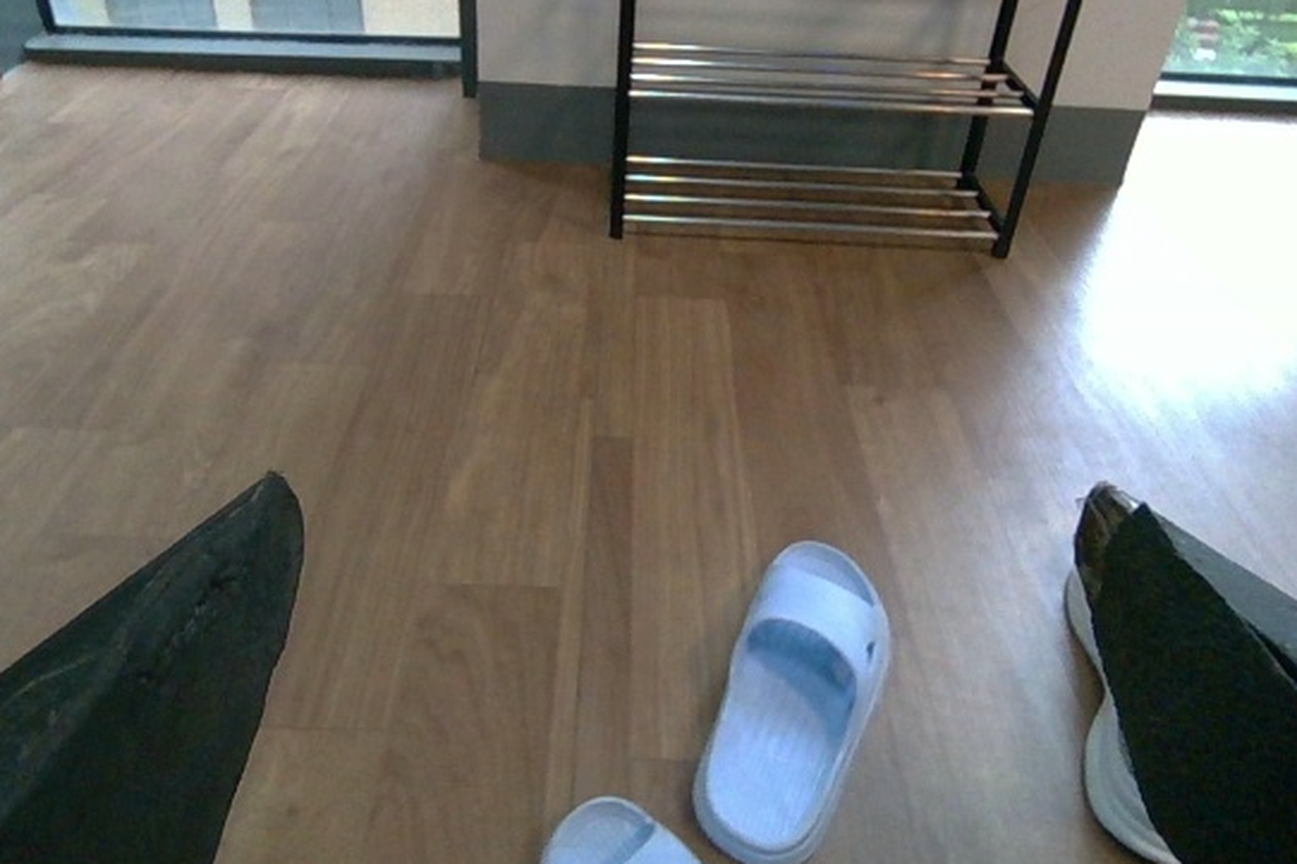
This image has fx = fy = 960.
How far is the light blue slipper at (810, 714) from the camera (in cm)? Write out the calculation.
Physical size ~ 8.9 cm
Endpoints: (728, 683), (863, 734)
Size in the image = sqrt((863 - 728)**2 + (734 - 683)**2) = 144 px
Distance from the camera = focal length * physical size / size in the image = 960 * 8.9 / 144 = 59.3 cm
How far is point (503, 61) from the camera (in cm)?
135.4
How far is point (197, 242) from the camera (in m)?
1.159
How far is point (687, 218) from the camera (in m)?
1.238
